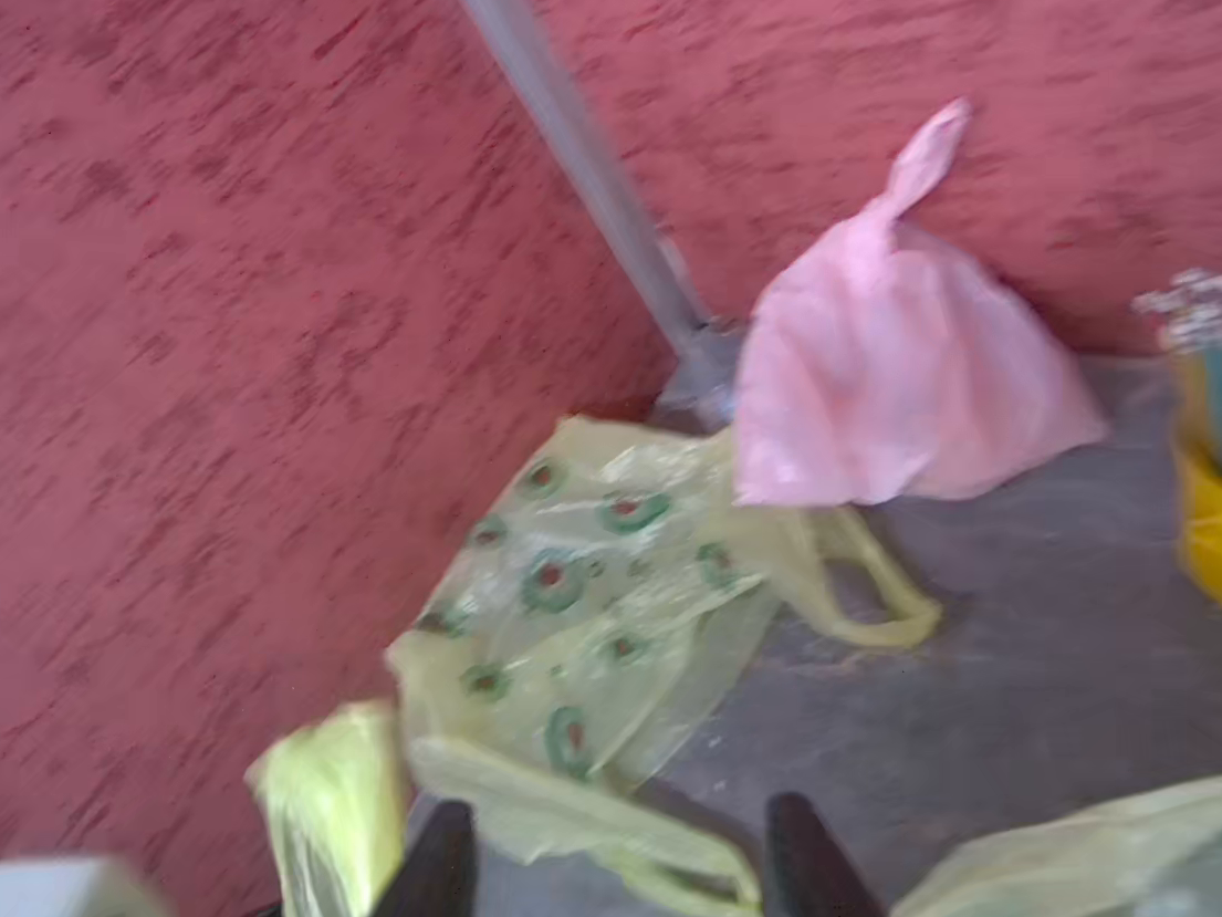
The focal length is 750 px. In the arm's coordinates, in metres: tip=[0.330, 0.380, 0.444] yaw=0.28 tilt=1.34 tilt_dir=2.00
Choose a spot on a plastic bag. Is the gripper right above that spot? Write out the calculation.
Plastic bag: pixel (911, 384)
Where the gripper would land: below the picture
Error right in the picture ≈ 0.055 m
Error up in the picture ≈ 0.340 m
Picture right, in the arm's axes = (cos(yaw), sin(yaw)) = (cos(0.28), sin(0.28)) = (0.961, 0.276)
Picture up, in the arm's axes = (-sin(yaw), cos(yaw)) = (-0.276, 0.961)
Move = error right · picture right + error up · picture up = 0.055 · (0.961, 0.276) + 0.340 · (-0.276, 0.961) = (-0.041, 0.342) m
Target = tip + move = (0.330, 0.380) + (-0.041, 0.342) = (0.289, 0.722) m
Distance to move = √((-0.041)² + 0.342²) = 0.344 m
Lined up (within 0.02 m)? 0.344 ≥ 0.02, so no
